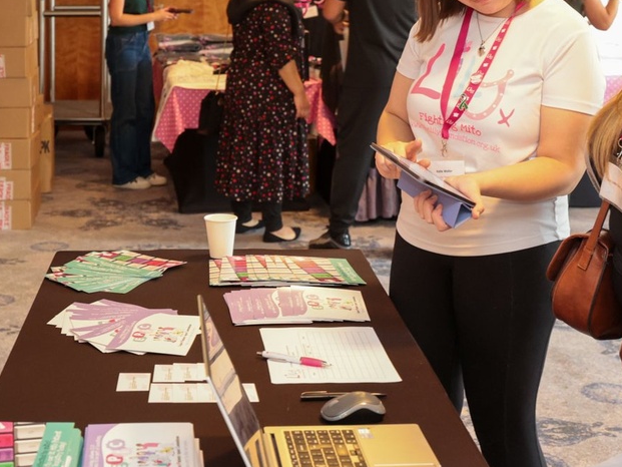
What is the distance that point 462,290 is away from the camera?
1927 millimetres

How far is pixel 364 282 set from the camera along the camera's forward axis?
2154 millimetres

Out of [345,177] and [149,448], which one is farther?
[345,177]

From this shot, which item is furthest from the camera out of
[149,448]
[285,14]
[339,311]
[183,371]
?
[285,14]

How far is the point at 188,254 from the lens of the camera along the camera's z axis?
2349 millimetres

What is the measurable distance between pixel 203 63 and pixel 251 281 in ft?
14.8

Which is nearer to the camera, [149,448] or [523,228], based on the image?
[149,448]

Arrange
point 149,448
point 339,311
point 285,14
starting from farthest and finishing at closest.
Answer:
point 285,14
point 339,311
point 149,448

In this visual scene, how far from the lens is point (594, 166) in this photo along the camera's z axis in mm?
1703

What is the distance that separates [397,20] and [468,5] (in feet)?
9.22

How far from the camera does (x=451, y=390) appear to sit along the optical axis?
6.78 ft

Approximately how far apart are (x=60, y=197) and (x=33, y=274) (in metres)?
1.68

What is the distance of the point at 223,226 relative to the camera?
7.45 ft

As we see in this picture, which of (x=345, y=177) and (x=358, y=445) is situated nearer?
(x=358, y=445)

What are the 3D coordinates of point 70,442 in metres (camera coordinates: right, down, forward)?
(-0.31, 0.27, 1.36)

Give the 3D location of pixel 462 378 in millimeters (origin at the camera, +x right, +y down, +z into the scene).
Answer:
(299, 286, 2079)

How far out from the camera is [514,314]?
1.89 meters

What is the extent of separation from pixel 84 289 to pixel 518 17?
0.96m

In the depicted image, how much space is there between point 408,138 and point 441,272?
0.32 metres

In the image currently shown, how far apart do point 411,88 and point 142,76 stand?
15.1 feet

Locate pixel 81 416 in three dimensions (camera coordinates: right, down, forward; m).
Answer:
(-0.32, 0.25, 1.48)

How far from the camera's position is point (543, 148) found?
183cm

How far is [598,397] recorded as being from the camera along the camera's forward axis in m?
3.35
